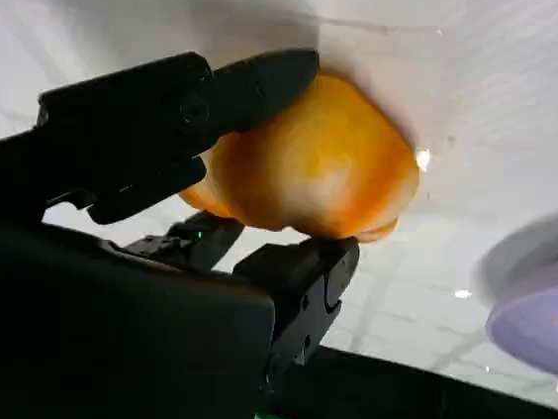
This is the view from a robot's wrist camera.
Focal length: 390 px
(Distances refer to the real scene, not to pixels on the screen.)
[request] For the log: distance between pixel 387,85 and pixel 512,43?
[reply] ~0.037 m
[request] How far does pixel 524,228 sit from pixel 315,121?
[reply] 0.123 m or so.
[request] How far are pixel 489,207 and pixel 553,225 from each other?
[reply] Just about 0.027 m.
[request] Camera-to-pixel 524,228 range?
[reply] Roughly 0.171 m.
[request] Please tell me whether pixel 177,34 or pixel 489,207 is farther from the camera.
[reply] Pixel 489,207 is further away.
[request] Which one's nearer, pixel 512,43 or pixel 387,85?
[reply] Pixel 512,43 sits closer.
